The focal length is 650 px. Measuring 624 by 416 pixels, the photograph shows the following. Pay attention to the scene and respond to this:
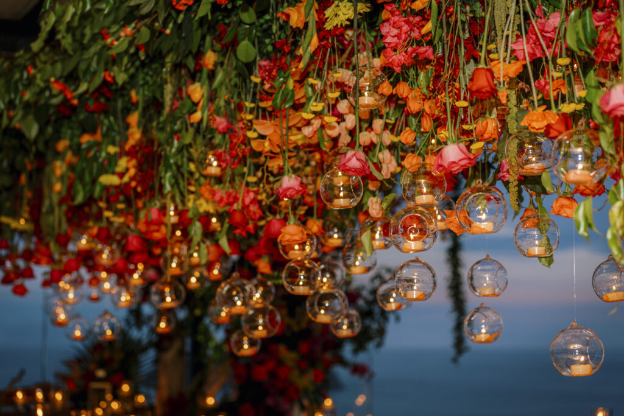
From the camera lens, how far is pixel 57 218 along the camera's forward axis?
3090 millimetres

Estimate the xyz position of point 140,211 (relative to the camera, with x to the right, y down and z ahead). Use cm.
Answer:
(-77, 2, 291)

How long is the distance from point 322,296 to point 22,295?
2370 mm

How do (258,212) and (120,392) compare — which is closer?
(258,212)

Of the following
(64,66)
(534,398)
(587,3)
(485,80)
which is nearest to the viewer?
(485,80)

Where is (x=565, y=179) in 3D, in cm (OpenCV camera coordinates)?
(39, -4, 100)

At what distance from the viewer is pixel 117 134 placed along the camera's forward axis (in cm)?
266

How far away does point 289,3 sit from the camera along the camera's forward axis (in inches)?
69.1

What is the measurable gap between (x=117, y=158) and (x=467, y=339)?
7.70 feet

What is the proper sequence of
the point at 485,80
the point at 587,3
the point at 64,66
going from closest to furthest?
the point at 485,80 < the point at 587,3 < the point at 64,66

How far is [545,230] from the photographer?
138 cm

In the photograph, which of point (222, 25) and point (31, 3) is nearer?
point (222, 25)

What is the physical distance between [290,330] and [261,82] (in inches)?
94.1

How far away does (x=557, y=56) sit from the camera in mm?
1311

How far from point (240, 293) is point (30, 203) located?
1.97 meters

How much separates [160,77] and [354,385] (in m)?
3.08

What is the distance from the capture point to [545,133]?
1177mm

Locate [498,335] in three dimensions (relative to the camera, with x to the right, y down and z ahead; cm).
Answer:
(52, 36, 182)

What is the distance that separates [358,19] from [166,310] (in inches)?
64.3

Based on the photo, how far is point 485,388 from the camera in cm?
381

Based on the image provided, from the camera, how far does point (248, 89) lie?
199cm

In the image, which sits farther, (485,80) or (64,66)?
(64,66)

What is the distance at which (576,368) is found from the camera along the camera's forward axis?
136 cm
